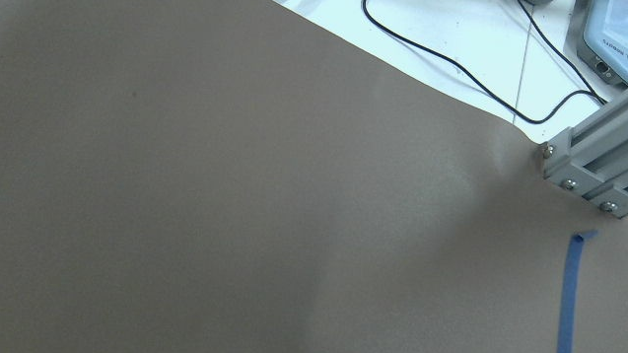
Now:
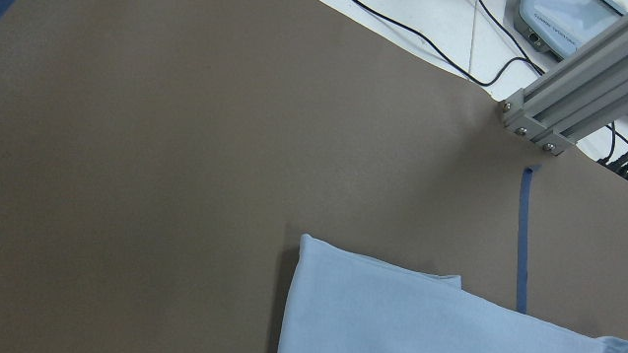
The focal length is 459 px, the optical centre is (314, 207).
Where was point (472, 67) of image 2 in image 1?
[520, 101]
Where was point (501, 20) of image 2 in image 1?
[560, 47]
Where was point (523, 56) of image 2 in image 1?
[587, 89]
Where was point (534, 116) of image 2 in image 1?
[586, 165]
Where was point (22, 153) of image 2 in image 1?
out of view
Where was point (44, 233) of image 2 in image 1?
out of view
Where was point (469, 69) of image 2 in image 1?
[516, 103]
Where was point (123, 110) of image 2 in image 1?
[1, 148]
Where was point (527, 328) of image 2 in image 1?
out of view
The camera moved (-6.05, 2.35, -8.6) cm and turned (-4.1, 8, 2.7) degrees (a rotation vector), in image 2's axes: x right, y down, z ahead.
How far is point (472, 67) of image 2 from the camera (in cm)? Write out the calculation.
Same point in image 1: (520, 101)
Lens distortion: small
With the camera's turn undone = (520, 101) rotated by (4.1, -8, -2.7) degrees = (445, 64)
Shift in x = 445 − 472 = -27 px
Pixels from centre = 445 − 314 = 131 px
Depth = (focal length × move right − pixels from centre × move ahead) / shift = (459 × (-6.05) − 131 × (-8.6)) / (-27) = (-2776.95 − (-1126.6)) / (-27) = -1650.35 / (-27) = 61.1 cm
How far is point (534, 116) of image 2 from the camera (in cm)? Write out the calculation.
Same point in image 1: (586, 165)
Lens distortion: small
With the camera's turn undone = (586, 165) rotated by (4.1, -8, -2.7) degrees = (505, 125)
Shift in x = 505 − 534 = -29 px
Pixels from centre = 505 − 314 = 191 px
Depth = (focal length × move right − pixels from centre × move ahead) / shift = (459 × (-6.05) − 191 × (-8.6)) / (-29) = (-2776.95 − (-1642.6)) / (-29) = -1134.35 / (-29) = 39.1 cm
